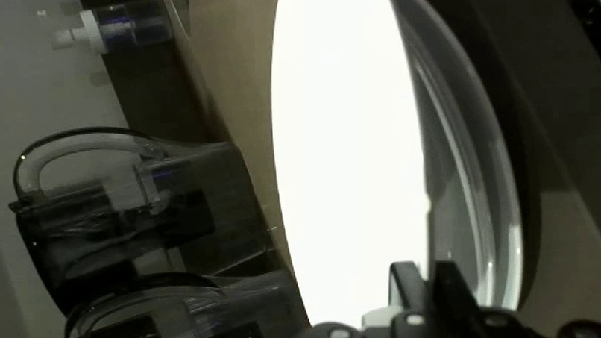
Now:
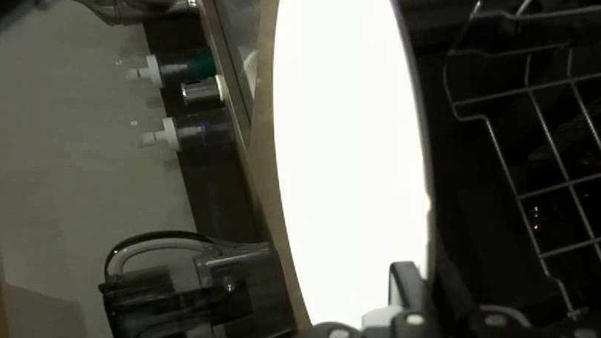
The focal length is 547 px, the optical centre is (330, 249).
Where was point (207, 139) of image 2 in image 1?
[139, 37]
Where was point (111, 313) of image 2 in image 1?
[31, 244]
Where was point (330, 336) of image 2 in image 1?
on the gripper
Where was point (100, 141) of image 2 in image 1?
[7, 55]
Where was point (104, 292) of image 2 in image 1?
[17, 211]
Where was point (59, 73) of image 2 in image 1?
out of view
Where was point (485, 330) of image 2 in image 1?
on the gripper
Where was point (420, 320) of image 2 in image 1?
on the gripper
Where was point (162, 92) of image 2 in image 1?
out of view
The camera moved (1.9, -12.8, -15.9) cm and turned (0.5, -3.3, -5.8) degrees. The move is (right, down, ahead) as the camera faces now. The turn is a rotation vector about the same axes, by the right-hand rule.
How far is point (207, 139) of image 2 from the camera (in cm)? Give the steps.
In image 1: (139, 37)
Lens distortion: small
With the camera's turn undone = (139, 37) rotated by (-0.5, 3.3, 5.8) degrees = (196, 30)
Disparity in y = 30 − 139 = -109 px
Pixels from centre = 30 − 249 = -219 px
Depth = (focal length × move down − pixels from centre × move ahead) ÷ disparity = (547 × (-12.8) − (-219) × (-15.9)) ÷ (-109) = (-7001.6 − 3482.1) ÷ (-109) = -10483.7 ÷ (-109) = 96.2 cm
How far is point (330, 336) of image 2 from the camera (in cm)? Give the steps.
In image 1: it moves with the camera, so can't triangulate
Depth ≈ 12.2 cm
